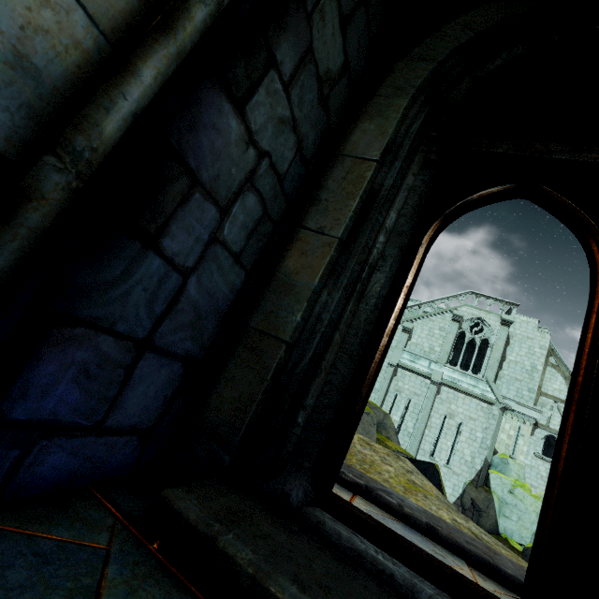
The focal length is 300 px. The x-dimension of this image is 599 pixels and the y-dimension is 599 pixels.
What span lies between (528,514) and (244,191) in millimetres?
23383

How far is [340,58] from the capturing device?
189cm

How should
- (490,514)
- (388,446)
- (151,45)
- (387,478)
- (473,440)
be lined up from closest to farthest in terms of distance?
1. (151,45)
2. (387,478)
3. (388,446)
4. (490,514)
5. (473,440)

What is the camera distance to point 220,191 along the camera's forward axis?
1.37 meters

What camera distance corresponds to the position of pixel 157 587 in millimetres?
943

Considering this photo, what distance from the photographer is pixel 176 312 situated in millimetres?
1386

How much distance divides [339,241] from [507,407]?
76.7 feet

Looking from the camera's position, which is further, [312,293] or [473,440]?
[473,440]

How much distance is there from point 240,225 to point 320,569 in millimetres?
1521

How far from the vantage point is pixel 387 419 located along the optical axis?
1423 cm

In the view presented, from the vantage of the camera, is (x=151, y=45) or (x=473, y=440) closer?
(x=151, y=45)

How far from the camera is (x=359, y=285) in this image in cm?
181

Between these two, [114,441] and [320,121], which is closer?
[114,441]

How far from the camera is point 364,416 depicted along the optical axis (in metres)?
10.8

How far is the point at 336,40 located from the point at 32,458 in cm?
250

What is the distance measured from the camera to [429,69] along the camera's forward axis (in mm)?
2234

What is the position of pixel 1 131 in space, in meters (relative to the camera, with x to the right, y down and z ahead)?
(-0.62, -0.35, 0.63)

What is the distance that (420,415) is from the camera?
20.6 metres

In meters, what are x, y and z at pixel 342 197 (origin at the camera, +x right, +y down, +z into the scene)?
(0.28, -0.68, 1.99)

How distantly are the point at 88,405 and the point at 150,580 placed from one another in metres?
0.62

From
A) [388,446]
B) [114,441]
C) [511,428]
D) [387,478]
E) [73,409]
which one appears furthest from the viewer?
[511,428]

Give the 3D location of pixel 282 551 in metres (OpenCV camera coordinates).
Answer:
(-0.06, 0.94, 1.12)

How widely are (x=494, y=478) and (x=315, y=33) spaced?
24412mm
